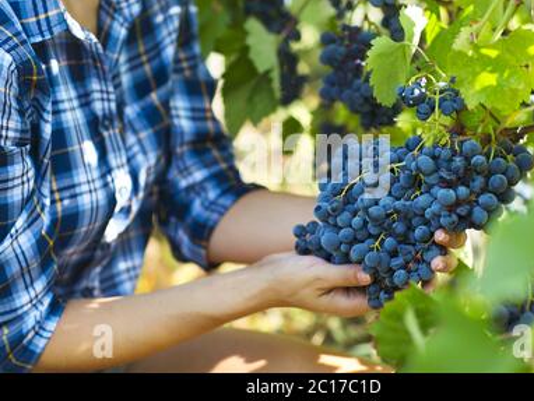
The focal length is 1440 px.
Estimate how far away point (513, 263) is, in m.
0.950
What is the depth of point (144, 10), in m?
1.753
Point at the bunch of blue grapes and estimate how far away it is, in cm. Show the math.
Location: (408, 206)
Opposite edges: (299, 253), (529, 152)
Apparent span = sqrt((529 - 299)^2 + (253 - 152)^2) = 251 px
True span: about 23.0 cm
Distance from the camera = focal length * true span / apparent span = 1440 * 23.0 / 251 = 132.0 cm
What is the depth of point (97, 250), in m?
1.690
